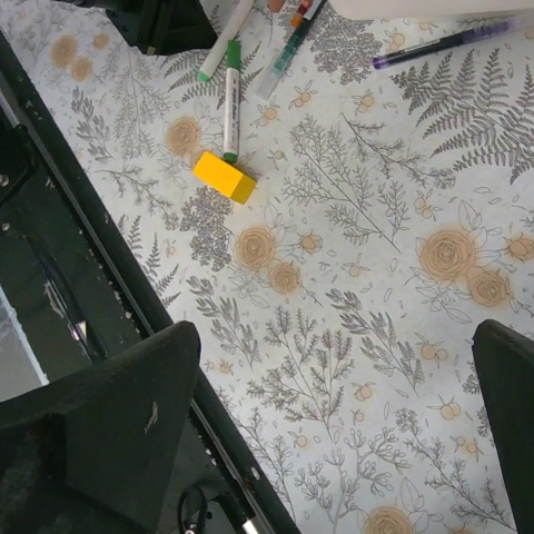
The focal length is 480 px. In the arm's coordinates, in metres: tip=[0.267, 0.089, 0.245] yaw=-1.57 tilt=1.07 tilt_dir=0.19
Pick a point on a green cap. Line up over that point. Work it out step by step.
Green cap: at (234, 49)
Where the gripper would land: (440, 342)
Gap right in the image ~ -0.185 m
Gap up in the image ~ 0.285 m
Image right, in the arm's axes = (cos(yaw), sin(yaw)) = (cos(-1.57), sin(-1.57)) = (0.001, -1.000)
Image up, in the arm's axes = (-sin(yaw), cos(yaw)) = (1.000, 0.001)
Move = gap right * image right + gap up * image up = -0.185 * (0.001, -1.000) + 0.285 * (1.000, 0.001) = (0.285, 0.185) m
New position = tip + move = (0.267, 0.089) + (0.285, 0.185) = (0.552, 0.274) m
Distance to move = sqrt(0.285**2 + 0.185**2) = 0.340 m
Already lined up (within 0.02 m)? 0.340 >= 0.02, so no
